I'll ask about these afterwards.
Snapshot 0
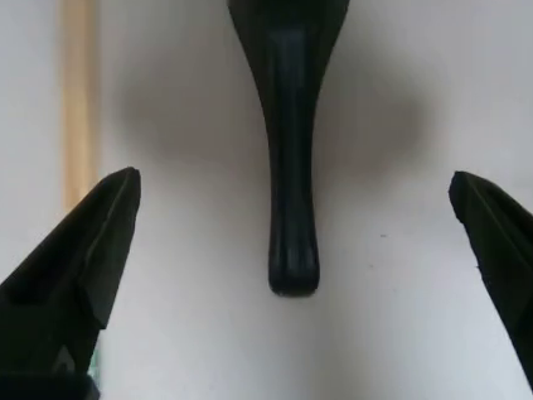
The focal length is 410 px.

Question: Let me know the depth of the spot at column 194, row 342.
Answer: 0.21 m.

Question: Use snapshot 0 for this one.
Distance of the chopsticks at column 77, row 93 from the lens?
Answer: 0.18 m.

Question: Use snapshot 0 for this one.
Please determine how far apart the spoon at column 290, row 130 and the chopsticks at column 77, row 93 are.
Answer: 0.10 m.

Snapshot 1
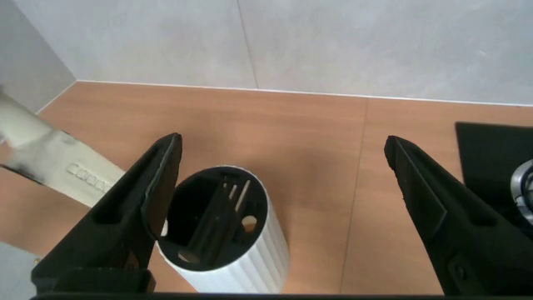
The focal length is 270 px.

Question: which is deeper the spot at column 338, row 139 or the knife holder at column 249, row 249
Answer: The spot at column 338, row 139.

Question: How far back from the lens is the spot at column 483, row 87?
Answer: 0.64 m.

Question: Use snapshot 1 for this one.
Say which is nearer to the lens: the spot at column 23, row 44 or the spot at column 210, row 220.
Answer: The spot at column 210, row 220.

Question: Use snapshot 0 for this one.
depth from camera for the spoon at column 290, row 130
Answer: 0.17 m.

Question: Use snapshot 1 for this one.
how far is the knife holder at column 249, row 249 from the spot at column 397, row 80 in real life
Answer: 0.60 m.

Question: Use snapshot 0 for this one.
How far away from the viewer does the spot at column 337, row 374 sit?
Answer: 0.21 m.

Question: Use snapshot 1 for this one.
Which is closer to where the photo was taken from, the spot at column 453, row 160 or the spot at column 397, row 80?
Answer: The spot at column 453, row 160.

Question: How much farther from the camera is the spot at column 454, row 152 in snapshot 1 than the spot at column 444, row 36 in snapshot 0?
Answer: 0.43 m.

